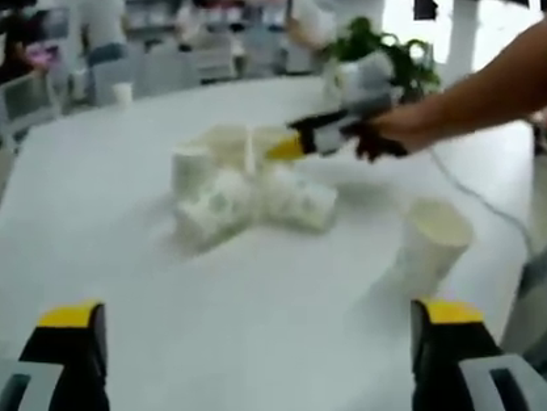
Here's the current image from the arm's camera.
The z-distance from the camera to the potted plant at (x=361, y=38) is 73 cm.
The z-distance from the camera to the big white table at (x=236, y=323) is 24 cm.
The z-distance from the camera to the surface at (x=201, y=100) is 92 cm.
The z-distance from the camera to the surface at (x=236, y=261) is 31 cm.
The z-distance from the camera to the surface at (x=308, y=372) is 21 cm.
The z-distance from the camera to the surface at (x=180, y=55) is 102 cm.
